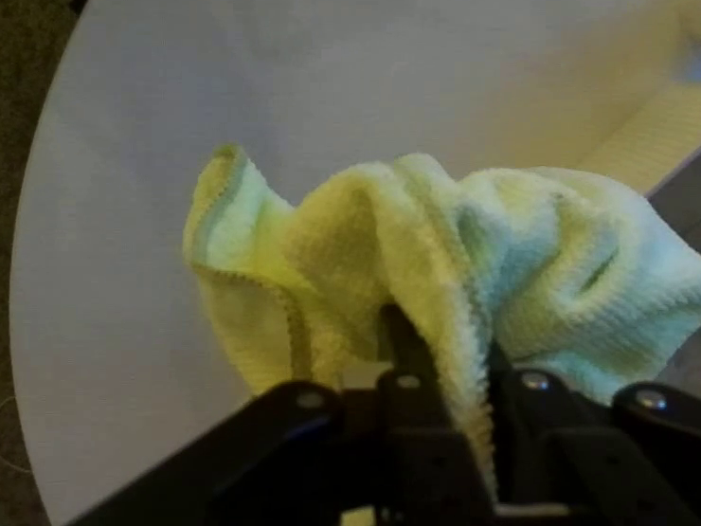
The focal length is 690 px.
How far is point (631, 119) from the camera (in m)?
0.58
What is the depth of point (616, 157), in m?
0.53
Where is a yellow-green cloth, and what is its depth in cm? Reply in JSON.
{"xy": [532, 259], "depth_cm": 15.5}
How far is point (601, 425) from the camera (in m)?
0.12
